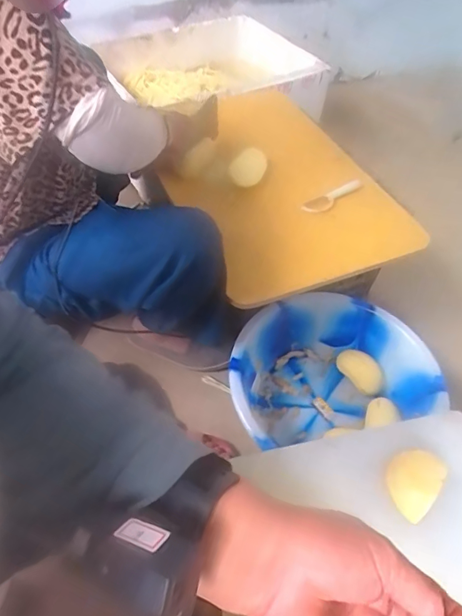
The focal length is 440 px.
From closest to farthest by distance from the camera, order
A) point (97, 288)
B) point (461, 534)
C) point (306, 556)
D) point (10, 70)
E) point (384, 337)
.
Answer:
point (306, 556) → point (10, 70) → point (461, 534) → point (97, 288) → point (384, 337)

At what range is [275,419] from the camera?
0.856 metres

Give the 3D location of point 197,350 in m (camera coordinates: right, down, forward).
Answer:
(-0.066, 0.082, 0.861)

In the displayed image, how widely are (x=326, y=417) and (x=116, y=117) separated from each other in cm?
65.2

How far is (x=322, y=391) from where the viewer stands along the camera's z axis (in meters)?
0.885

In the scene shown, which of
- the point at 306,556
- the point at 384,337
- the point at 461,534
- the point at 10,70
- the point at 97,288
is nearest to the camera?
the point at 306,556

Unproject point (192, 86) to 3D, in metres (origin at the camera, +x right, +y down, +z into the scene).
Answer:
(-0.105, -0.612, 1.193)

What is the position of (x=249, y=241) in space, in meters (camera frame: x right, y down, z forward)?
(0.037, -0.138, 0.905)

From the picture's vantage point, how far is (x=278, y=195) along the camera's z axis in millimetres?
881

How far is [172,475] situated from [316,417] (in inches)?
25.75

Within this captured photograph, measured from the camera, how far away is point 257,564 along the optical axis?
0.748ft

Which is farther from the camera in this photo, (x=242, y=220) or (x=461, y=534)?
(x=242, y=220)

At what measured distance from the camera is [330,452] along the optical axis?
542mm

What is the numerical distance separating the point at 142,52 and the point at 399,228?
3.019 feet

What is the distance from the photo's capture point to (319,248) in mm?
841

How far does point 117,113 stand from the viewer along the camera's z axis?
46.3cm

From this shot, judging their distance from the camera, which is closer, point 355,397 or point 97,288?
point 97,288

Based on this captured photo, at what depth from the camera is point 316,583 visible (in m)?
0.226

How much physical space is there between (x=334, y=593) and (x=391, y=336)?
0.683 meters

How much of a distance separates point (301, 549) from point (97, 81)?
45.4 cm

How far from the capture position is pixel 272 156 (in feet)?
3.024

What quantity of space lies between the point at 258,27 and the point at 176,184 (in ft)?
2.394
